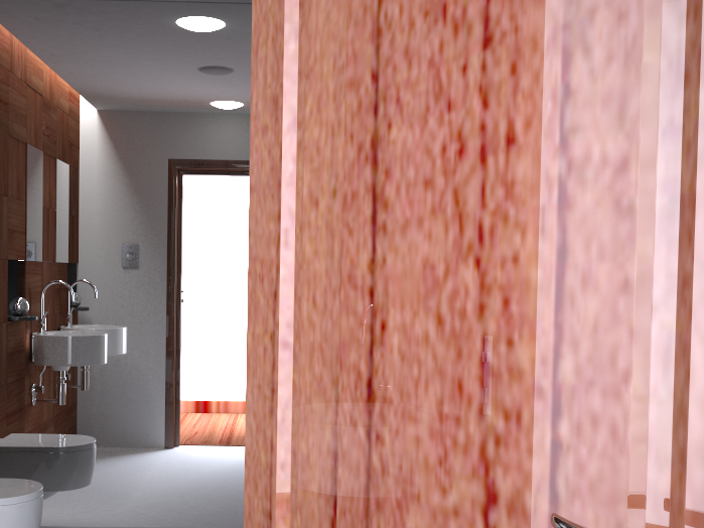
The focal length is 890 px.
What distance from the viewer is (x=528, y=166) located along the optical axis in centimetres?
59

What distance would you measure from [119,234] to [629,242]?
3.29 meters

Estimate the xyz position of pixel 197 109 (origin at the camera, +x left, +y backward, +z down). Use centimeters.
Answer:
(63, -364, -63)

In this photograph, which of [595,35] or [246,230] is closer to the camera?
[595,35]

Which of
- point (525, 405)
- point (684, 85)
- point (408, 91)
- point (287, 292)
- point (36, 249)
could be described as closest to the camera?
point (684, 85)

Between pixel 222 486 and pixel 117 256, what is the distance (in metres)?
1.04

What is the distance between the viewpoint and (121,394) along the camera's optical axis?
360 centimetres

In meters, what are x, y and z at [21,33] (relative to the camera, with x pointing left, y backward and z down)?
(1.33, -3.59, -0.93)

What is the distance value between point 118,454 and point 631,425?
336 centimetres

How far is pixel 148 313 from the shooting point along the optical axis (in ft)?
11.9

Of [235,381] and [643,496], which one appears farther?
[235,381]

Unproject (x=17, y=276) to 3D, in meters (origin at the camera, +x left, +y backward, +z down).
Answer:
(1.36, -3.58, 0.05)

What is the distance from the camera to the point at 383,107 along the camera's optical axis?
0.75 metres

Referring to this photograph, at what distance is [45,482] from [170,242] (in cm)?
111

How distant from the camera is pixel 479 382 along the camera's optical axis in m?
0.63

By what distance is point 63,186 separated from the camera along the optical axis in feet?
11.8

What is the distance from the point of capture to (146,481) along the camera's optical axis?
3.61m

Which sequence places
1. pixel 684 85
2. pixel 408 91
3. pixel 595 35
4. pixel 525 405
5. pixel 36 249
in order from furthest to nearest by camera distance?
pixel 36 249
pixel 408 91
pixel 525 405
pixel 595 35
pixel 684 85

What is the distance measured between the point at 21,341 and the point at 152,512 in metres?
0.89

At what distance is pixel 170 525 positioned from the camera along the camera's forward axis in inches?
142

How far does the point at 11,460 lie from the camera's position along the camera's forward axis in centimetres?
356

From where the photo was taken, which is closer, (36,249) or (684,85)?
(684,85)

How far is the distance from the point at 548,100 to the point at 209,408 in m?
3.21
